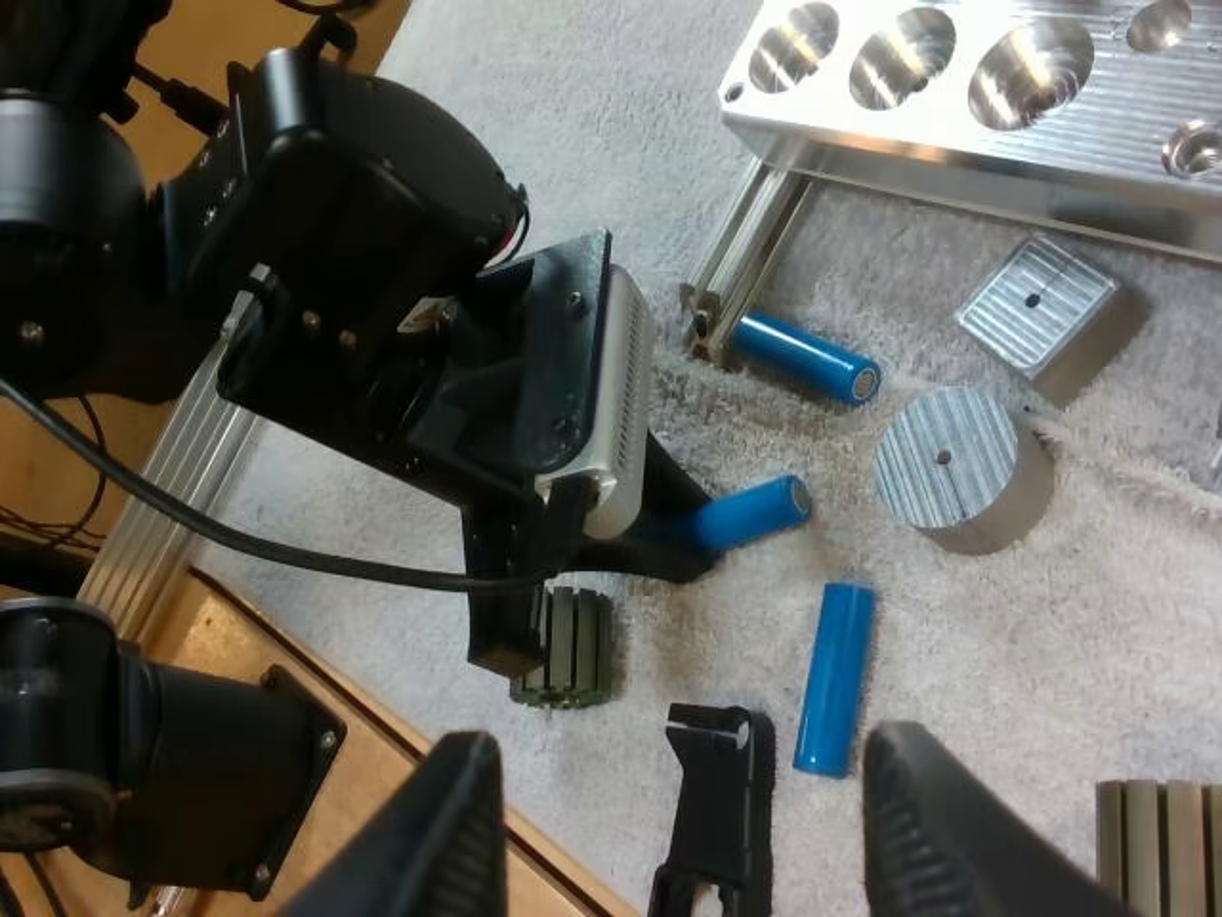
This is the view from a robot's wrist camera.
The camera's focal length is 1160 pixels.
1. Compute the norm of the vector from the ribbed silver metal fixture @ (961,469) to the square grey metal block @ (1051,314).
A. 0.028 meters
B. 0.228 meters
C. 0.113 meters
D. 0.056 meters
D. 0.056 meters
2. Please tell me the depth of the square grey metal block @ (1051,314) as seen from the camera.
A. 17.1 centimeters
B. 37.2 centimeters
B. 37.2 centimeters
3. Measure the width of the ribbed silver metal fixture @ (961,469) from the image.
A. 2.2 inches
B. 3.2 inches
A. 2.2 inches
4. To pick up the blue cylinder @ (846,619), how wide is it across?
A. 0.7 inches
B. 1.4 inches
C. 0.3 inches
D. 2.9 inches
A. 0.7 inches
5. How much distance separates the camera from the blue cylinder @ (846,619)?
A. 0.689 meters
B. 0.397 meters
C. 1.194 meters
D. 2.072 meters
B. 0.397 meters
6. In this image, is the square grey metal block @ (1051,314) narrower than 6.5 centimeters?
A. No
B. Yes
B. Yes
